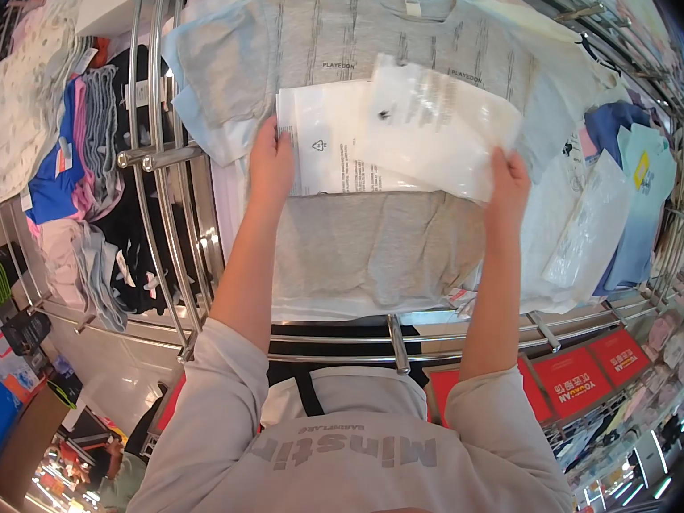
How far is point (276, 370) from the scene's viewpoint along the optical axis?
1.804 ft

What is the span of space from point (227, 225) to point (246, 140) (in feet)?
0.556

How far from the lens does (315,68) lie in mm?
354

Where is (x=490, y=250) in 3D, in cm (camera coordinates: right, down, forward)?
(21.6, -0.8, 35.7)

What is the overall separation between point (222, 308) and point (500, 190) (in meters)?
0.401

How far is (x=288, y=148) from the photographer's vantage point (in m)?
0.369

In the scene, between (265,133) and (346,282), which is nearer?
(265,133)

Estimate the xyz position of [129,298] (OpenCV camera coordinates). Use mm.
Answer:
(-420, 86, 421)

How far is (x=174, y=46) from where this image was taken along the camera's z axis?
0.262m

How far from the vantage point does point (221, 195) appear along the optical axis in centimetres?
45.6

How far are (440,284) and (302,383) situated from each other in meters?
0.328

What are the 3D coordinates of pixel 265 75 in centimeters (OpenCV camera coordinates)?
(-11.2, -27.5, 33.8)

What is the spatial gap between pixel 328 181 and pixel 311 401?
38.9 centimetres

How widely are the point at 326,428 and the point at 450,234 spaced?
1.186 feet

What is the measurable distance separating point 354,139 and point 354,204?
0.110 m

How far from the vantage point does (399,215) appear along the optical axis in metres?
0.466

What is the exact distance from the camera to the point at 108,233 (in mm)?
404

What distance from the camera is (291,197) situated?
0.442 metres

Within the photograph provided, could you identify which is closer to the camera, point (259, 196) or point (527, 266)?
point (259, 196)

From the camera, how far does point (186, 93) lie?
318 millimetres

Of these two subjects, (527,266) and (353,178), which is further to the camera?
(527,266)
